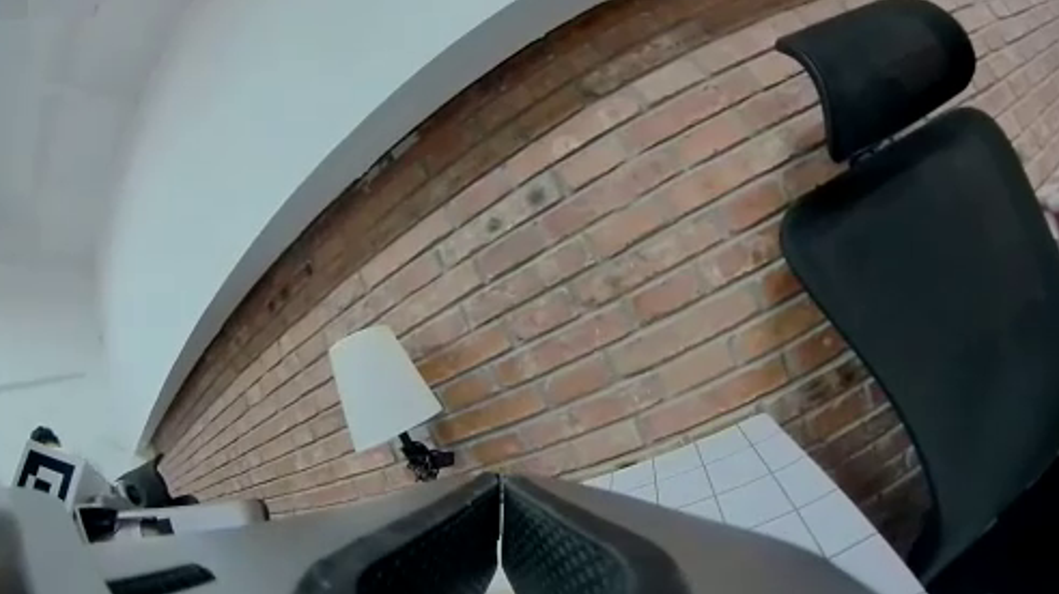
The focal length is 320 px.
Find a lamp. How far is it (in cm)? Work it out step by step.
Pixel: (384, 394)
Opposite edges: (345, 421), (431, 393)
Apparent size = √((431 − 345)² + (421 − 393)²) = 90 px
Actual size ≈ 14.5 cm
Depth = focal length × actual size ÷ apparent size = 320 × 14.5 ÷ 90 = 51.6 cm
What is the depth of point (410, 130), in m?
0.53
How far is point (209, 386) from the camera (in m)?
1.01
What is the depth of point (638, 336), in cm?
47.3
